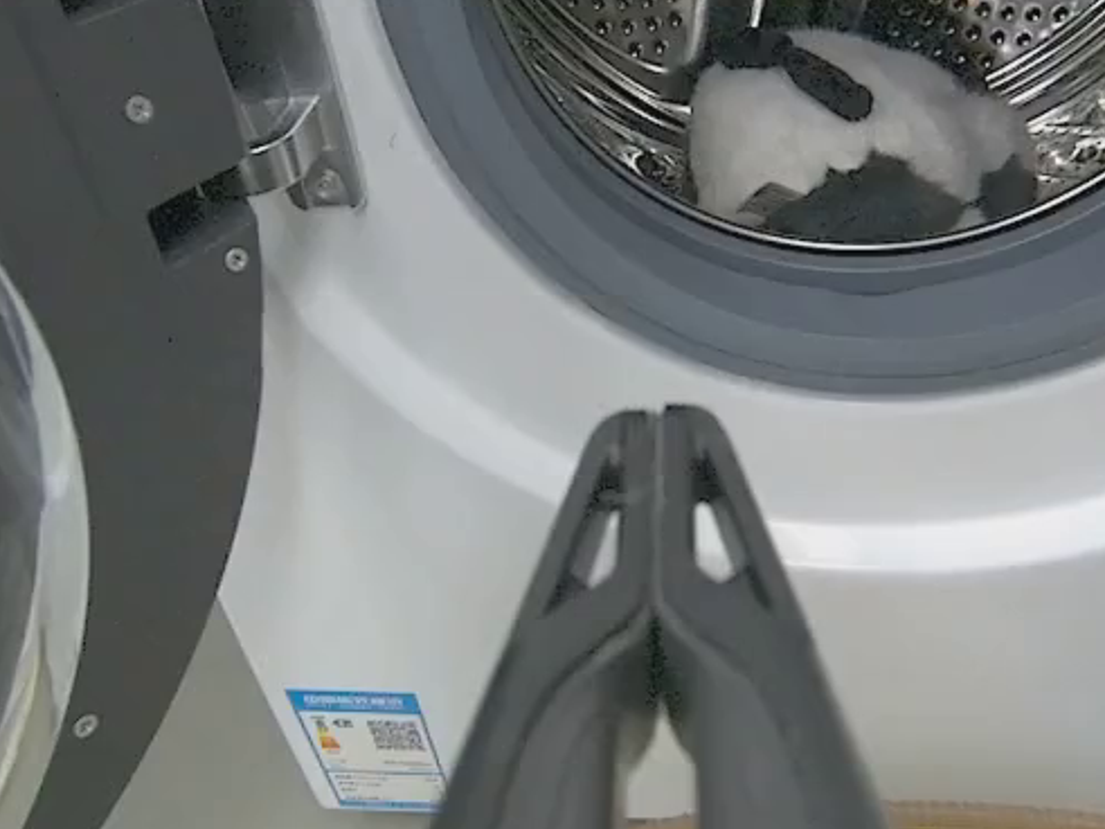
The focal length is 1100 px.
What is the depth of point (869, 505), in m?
0.468
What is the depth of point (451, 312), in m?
0.431
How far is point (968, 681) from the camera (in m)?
0.505
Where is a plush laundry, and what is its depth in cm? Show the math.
Position in the image: (845, 149)
Endpoints: (687, 135), (1025, 135)
Apparent span = 1025 − 687 = 338 px
Physical span ≈ 17.4 cm
Depth = focal length × physical span ÷ apparent span = 1100 × 17.4 ÷ 338 = 56.6 cm
